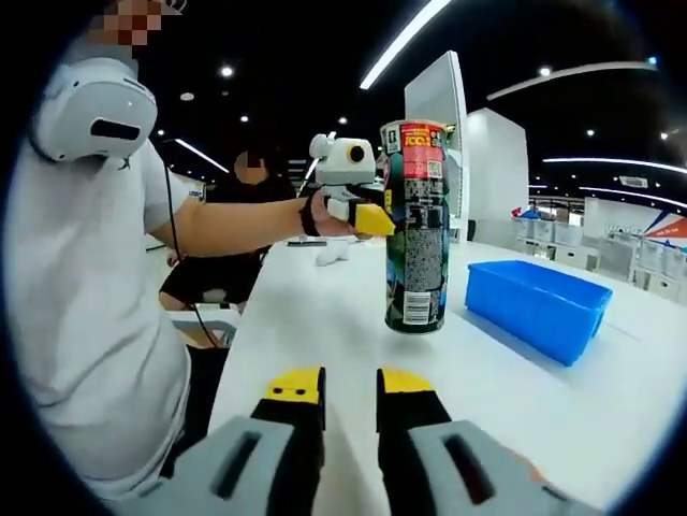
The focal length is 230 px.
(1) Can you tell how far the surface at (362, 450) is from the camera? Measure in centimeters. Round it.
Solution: Approximately 11 cm.
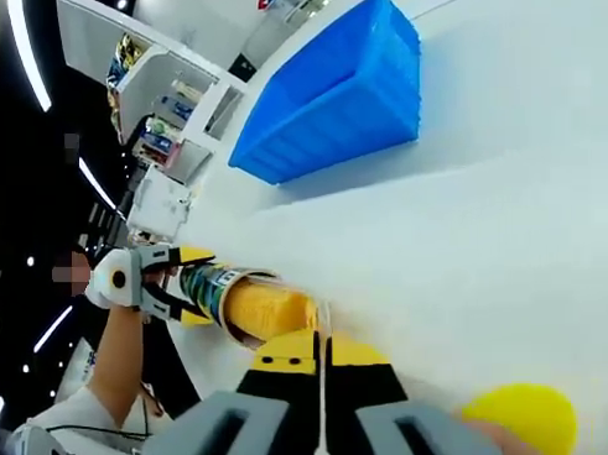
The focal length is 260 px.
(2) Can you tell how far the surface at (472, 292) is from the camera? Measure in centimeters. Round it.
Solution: Approximately 11 cm.
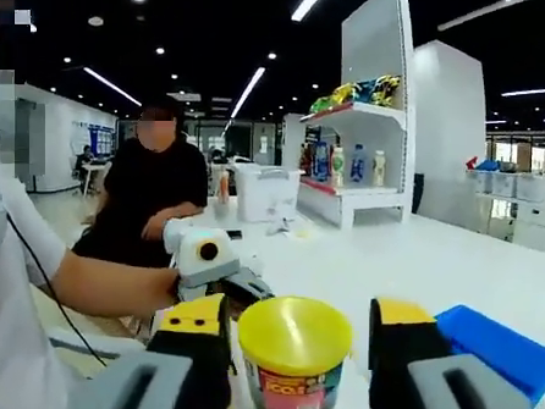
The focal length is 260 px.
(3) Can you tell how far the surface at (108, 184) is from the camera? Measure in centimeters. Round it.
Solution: Approximately 112 cm.
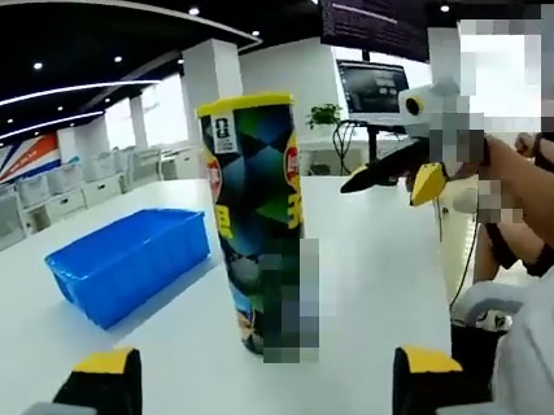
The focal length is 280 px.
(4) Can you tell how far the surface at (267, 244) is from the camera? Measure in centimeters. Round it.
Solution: Approximately 19 cm.
